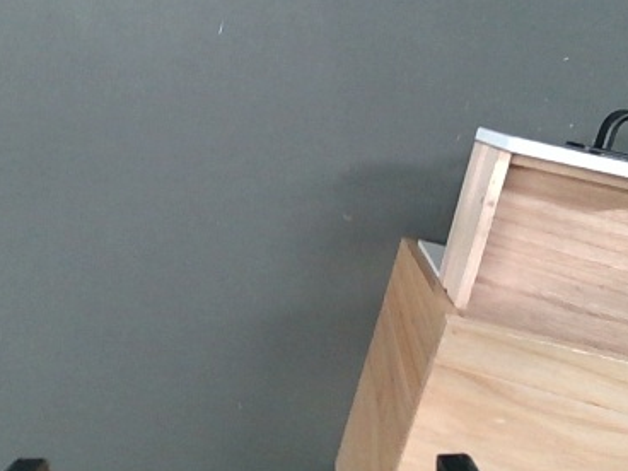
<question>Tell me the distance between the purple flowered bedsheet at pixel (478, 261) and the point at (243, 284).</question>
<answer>No purple flowered bedsheet in view</answer>
